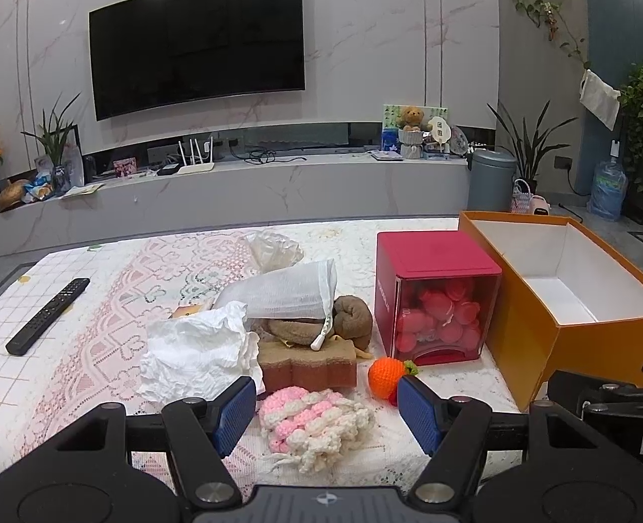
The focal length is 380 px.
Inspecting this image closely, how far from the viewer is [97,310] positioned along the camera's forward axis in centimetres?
51.2

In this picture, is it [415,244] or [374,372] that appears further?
[415,244]

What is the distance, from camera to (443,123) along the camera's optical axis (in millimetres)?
1903

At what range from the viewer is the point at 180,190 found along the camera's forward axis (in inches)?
71.09

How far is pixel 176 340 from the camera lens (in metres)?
0.34

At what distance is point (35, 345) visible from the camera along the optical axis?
0.43 metres

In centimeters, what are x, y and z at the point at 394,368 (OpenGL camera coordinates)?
(7.1, -10.3, -34.9)

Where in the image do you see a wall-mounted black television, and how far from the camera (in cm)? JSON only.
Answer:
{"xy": [197, 41], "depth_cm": 159.6}

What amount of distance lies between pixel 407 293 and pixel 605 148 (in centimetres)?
261.1

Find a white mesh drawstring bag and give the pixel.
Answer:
[285, 292]

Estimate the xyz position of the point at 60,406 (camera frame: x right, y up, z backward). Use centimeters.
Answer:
(-30.2, -15.8, -33.1)

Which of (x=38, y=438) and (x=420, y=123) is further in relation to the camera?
(x=420, y=123)

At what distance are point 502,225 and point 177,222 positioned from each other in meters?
1.71

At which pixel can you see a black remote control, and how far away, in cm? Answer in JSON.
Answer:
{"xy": [46, 315], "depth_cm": 48.1}

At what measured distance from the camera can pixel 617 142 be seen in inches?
72.76

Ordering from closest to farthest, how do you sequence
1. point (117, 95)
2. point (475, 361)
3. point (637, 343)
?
point (637, 343) < point (475, 361) < point (117, 95)

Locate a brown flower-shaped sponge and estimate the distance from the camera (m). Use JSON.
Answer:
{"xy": [307, 365], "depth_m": 0.339}

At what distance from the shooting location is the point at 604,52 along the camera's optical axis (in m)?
1.69

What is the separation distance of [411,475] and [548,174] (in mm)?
2437

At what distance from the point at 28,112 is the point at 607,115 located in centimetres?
365.4

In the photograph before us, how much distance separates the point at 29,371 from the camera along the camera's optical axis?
0.38 m
